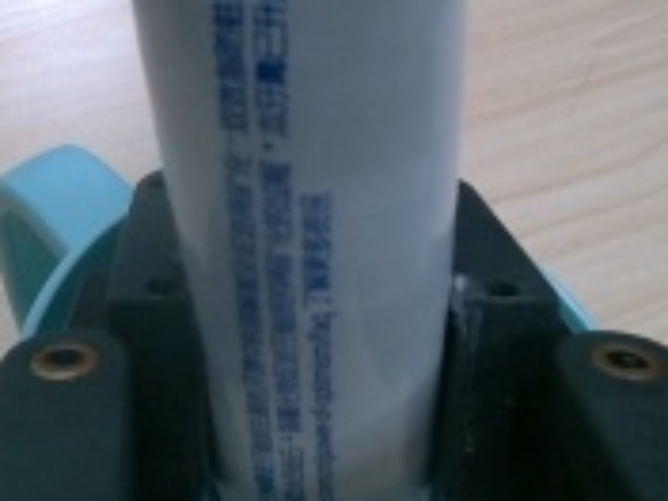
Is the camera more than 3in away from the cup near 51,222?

Yes

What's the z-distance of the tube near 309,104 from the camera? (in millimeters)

59mm

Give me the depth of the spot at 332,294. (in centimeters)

6.9cm

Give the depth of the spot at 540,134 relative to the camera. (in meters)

0.313m

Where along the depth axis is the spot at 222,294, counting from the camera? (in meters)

0.070m

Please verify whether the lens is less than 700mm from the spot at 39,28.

Yes

